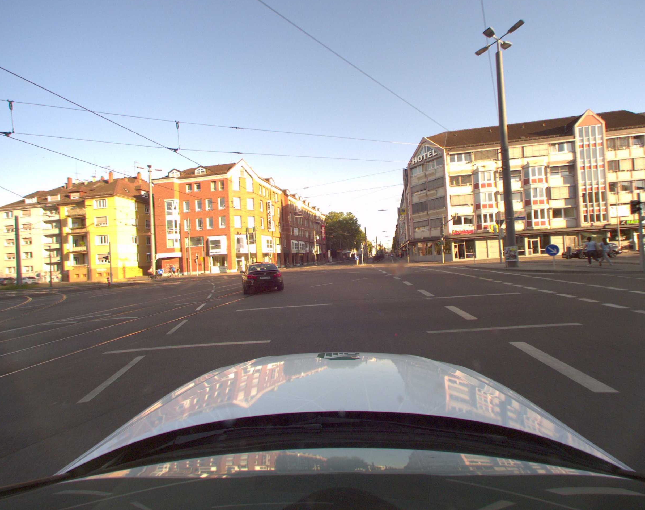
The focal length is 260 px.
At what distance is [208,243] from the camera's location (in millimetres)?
46140

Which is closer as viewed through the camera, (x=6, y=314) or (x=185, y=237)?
(x=6, y=314)

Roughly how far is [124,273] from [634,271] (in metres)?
62.6

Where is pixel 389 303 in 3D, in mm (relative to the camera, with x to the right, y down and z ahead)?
(2091, 1499, 7943)

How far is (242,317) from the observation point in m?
7.51

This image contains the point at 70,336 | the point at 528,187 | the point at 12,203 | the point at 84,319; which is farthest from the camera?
the point at 12,203

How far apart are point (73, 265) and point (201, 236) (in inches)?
999

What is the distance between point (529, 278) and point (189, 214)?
48.8 m

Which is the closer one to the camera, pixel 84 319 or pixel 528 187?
pixel 84 319

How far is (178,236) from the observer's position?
46854mm

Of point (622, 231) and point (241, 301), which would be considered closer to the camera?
point (241, 301)

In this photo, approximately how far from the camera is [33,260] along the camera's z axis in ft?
177

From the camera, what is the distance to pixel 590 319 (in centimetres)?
497

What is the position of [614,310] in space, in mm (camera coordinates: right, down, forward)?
(6677, 1244, 5568)

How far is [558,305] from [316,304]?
657 cm

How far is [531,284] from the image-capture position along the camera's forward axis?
31.3 ft

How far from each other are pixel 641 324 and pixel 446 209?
36.0m

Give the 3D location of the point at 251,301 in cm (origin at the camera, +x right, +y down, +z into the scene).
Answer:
(-286, 186, 1067)

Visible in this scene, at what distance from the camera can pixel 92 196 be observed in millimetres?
48086

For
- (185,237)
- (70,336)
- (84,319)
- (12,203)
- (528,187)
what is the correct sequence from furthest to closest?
(12,203) → (185,237) → (528,187) → (84,319) → (70,336)

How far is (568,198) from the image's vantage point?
34463 mm

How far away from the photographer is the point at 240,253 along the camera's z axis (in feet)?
149

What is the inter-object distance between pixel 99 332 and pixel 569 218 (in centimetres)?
4958
